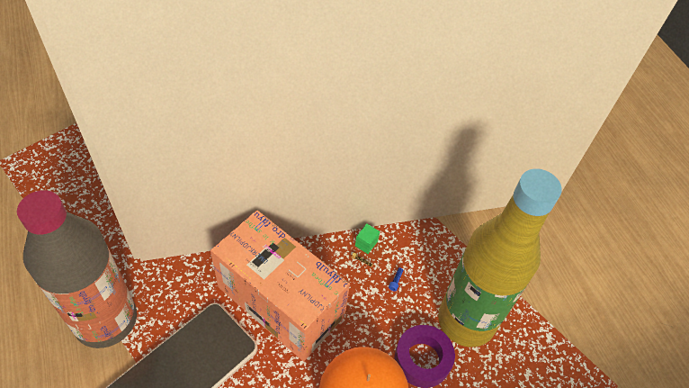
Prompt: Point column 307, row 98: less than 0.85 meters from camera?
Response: yes

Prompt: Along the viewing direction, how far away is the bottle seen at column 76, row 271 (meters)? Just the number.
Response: 0.481

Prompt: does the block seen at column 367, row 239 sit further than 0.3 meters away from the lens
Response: yes

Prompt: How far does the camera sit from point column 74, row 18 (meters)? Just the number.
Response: 0.395

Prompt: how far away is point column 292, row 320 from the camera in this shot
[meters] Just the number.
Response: 0.538

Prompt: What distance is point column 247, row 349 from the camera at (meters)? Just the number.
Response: 0.590

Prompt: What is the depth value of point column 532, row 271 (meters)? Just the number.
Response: 0.503

